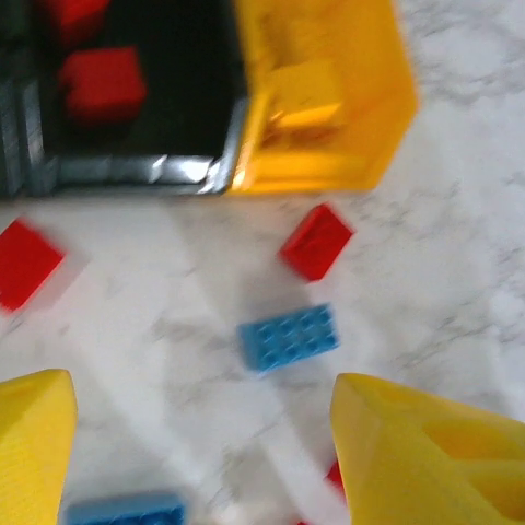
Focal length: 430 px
1. In the camera's view, should the gripper head right or left to get from the long blue brick at x=289, y=336 to the red brick at x=101, y=82?
Left.
2. Which would a vertical shutter slit moving right-to-left across the frame expose last, the red brick at x=101, y=82 or the long blue brick at x=289, y=336?
The red brick.
